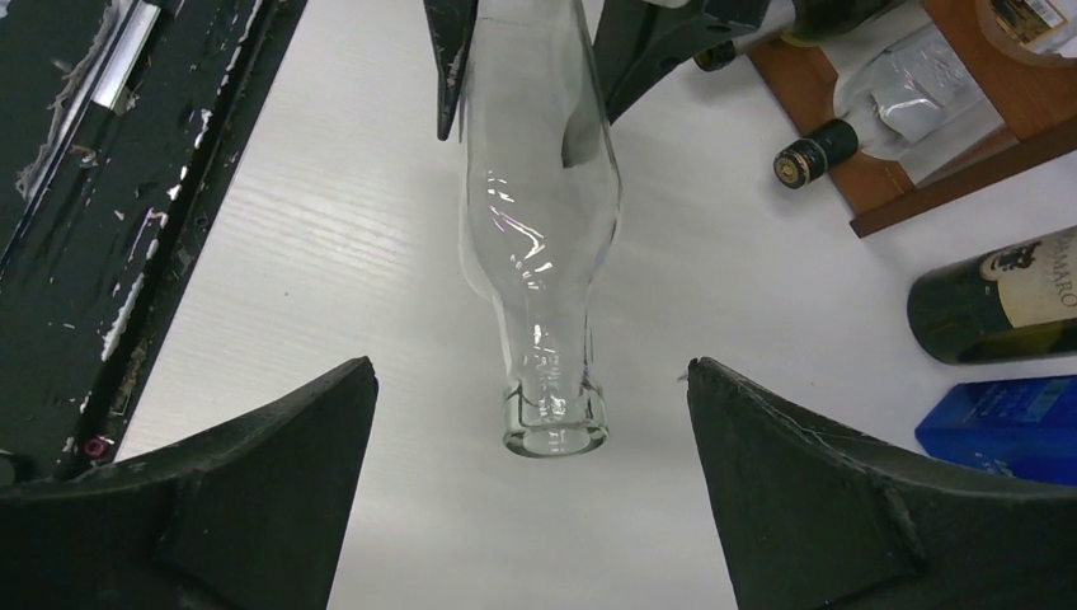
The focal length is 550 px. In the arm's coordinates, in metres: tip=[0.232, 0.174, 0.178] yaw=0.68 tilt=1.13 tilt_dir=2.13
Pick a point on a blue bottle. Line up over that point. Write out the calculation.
Blue bottle: at (1000, 426)
Going straight down, the gripper lands at: (519, 373)
Error right in the picture ≈ 0.316 m
Error up in the picture ≈ -0.014 m
Picture right, in the arm's axes = (cos(yaw), sin(yaw)) = (cos(0.68), sin(0.68)) = (0.778, 0.629)
Picture up, in the arm's axes = (-sin(yaw), cos(yaw)) = (-0.629, 0.778)
Move = error right × picture right + error up × picture up = 0.316 × (0.778, 0.629) + (-0.014) × (-0.629, 0.778) = (0.255, 0.188) m
Target = tip + move = (0.232, 0.174) + (0.255, 0.188) = (0.487, 0.362) m
Length of the move = √(0.255² + 0.188²) = 0.317 m
Lined up to begin with (within 0.02 m)? 0.317 ≥ 0.02, so no
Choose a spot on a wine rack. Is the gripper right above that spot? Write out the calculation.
Wine rack: at (1030, 92)
Going straight down, the gripper lands at: (519, 373)
Error right in the picture ≈ 0.273 m
Error up in the picture ≈ 0.153 m
Picture right, in the arm's axes = (cos(yaw), sin(yaw)) = (cos(0.68), sin(0.68)) = (0.778, 0.629)
Picture up, in the arm's axes = (-sin(yaw), cos(yaw)) = (-0.629, 0.778)
Move = error right × picture right + error up × picture up = 0.273 × (0.778, 0.629) + 0.153 × (-0.629, 0.778) = (0.116, 0.291) m
Target = tip + move = (0.232, 0.174) + (0.116, 0.291) = (0.348, 0.465) m
Length of the move = √(0.116² + 0.291²) = 0.313 m
Lined up (within 0.02 m)? 0.313 ≥ 0.02, so no
